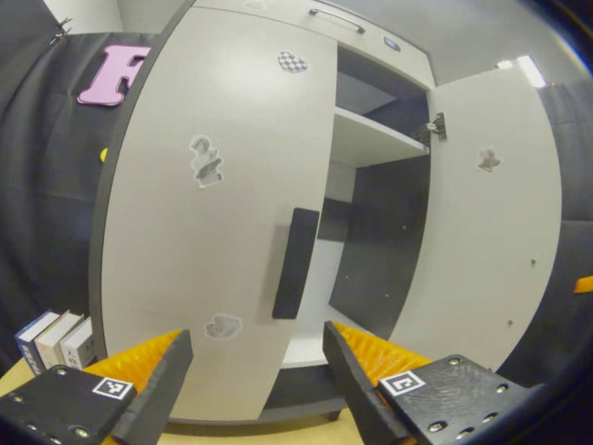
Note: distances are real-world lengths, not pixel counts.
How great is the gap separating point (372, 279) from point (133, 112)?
593 millimetres

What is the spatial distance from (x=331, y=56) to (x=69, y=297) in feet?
3.29

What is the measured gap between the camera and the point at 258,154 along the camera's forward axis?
0.943ft

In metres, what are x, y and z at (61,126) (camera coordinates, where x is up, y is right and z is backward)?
(0.356, -0.757, -0.482)

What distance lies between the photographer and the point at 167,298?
258 mm

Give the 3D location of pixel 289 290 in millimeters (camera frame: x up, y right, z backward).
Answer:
(-90, -7, -280)

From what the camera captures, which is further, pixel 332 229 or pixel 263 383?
pixel 332 229

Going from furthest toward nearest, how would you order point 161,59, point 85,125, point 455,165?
1. point 85,125
2. point 455,165
3. point 161,59

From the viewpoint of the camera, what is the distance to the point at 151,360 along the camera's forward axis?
0.09 meters

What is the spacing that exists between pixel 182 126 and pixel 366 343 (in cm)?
29.5

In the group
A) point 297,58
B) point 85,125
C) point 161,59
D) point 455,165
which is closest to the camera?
point 161,59

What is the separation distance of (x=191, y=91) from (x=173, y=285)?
10.68 inches

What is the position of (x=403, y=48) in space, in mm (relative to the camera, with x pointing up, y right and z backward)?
(436, 274, -396)

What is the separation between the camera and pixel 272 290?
0.31m

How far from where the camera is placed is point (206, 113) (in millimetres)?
258

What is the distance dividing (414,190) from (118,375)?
0.55 metres

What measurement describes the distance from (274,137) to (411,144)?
289 mm

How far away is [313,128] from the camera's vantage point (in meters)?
0.31

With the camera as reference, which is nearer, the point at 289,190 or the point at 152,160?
the point at 152,160

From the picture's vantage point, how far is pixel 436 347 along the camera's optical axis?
1.100 feet

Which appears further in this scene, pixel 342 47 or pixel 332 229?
pixel 332 229

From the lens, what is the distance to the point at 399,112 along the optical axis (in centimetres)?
52.3

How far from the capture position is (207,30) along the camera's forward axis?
0.793ft
